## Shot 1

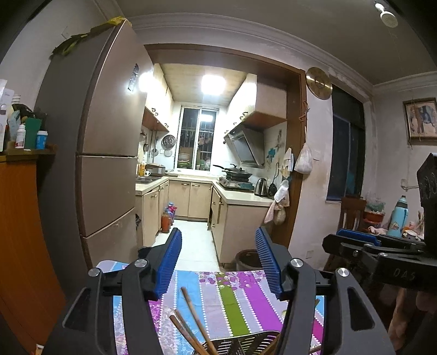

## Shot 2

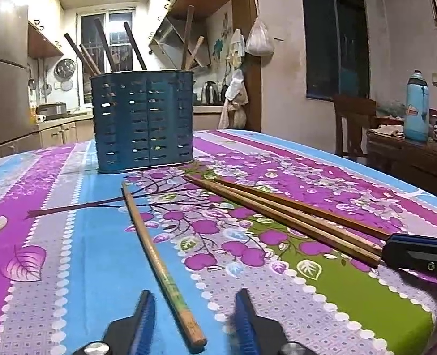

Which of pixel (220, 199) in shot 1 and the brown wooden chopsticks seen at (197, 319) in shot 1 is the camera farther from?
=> The more distant is pixel (220, 199) in shot 1.
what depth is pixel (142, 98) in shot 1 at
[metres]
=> Roughly 0.91 metres from the viewpoint.
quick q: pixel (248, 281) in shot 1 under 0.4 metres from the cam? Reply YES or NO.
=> NO
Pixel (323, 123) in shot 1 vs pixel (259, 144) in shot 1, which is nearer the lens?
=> pixel (323, 123) in shot 1
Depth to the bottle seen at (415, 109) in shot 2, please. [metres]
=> Approximately 1.06 metres.
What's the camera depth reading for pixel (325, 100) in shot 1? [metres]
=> Roughly 1.27 metres from the viewpoint.
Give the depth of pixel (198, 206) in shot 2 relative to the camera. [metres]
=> Roughly 0.25 metres.
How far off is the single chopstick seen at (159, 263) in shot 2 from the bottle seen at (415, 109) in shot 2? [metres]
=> 1.40 metres
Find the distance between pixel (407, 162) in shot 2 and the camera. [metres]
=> It's roughly 0.93 metres from the lens.
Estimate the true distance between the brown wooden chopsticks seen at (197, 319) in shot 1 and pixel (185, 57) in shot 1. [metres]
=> The distance is about 1.76 metres.
